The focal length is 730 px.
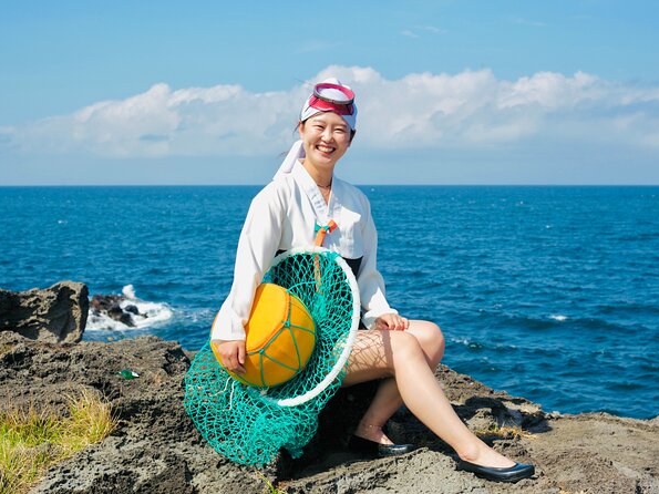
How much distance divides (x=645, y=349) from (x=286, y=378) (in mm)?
18671

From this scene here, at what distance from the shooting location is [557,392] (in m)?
16.3

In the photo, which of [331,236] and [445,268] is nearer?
[331,236]

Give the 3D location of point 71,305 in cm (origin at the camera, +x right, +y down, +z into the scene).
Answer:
(-402, 90, 1139)

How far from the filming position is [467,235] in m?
61.9

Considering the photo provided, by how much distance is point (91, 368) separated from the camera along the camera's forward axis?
5680 mm

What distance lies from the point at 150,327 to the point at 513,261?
25.6 m

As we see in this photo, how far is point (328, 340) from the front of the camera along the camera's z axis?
449cm

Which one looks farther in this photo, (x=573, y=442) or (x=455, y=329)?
(x=455, y=329)

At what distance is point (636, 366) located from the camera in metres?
18.7

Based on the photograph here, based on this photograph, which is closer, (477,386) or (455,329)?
(477,386)

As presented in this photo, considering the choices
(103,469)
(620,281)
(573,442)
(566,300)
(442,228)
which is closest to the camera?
(103,469)

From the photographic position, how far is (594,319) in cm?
2466

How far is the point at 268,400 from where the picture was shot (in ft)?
14.4

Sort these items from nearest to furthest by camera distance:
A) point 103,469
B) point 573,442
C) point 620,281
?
point 103,469, point 573,442, point 620,281

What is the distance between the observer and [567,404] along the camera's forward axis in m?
15.5

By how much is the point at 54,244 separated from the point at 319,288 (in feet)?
175

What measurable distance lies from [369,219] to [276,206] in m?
0.79

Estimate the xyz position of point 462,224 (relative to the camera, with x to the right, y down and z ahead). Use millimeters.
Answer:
(13869, -2370, 76187)

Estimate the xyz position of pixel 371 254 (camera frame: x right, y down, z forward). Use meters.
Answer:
(0.29, 0.05, 4.98)

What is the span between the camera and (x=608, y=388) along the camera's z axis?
54.7 ft

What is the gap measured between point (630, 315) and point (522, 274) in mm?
11726

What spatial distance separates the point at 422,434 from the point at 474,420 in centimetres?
58
